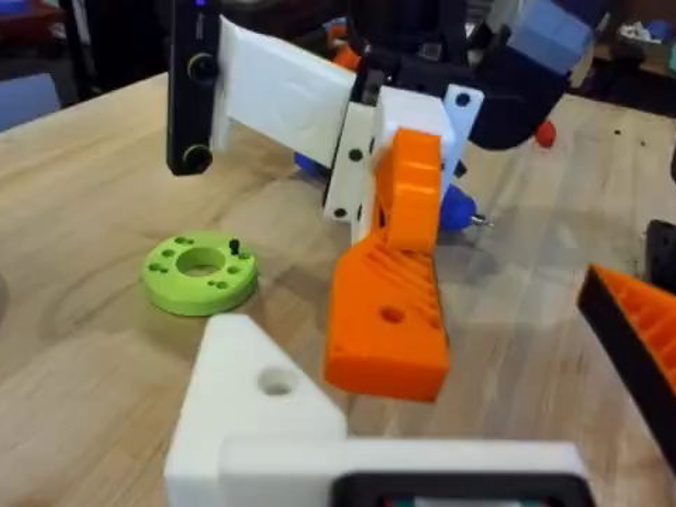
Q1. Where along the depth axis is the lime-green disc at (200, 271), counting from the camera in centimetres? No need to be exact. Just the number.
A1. 43

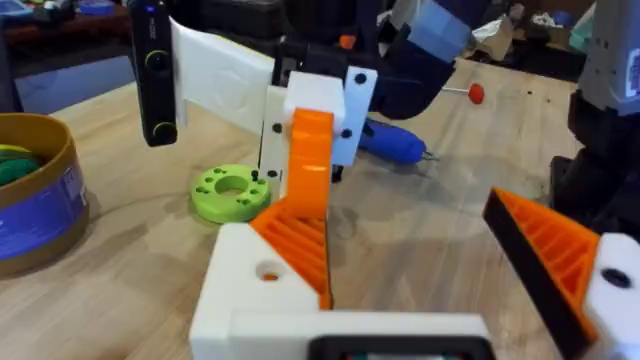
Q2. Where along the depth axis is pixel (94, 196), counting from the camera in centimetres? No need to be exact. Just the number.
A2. 42

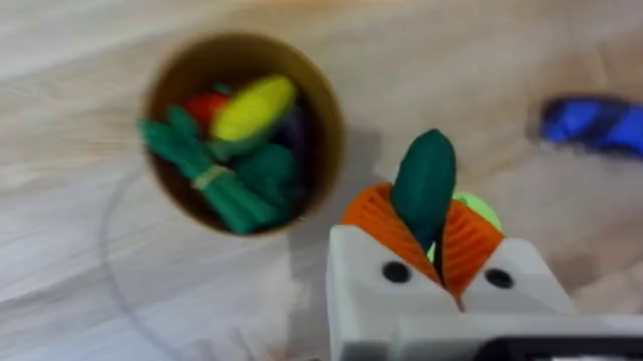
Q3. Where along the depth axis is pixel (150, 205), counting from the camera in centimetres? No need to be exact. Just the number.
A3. 34

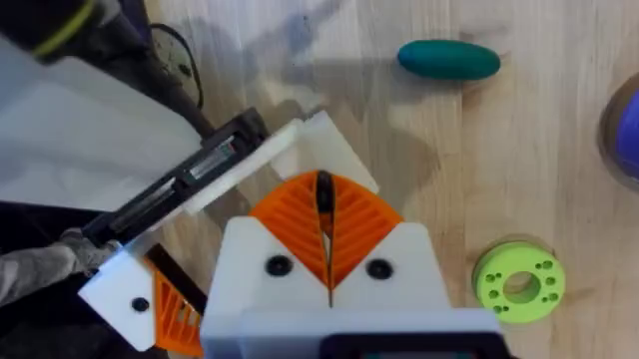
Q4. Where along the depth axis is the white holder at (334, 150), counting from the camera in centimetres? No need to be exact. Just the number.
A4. 19

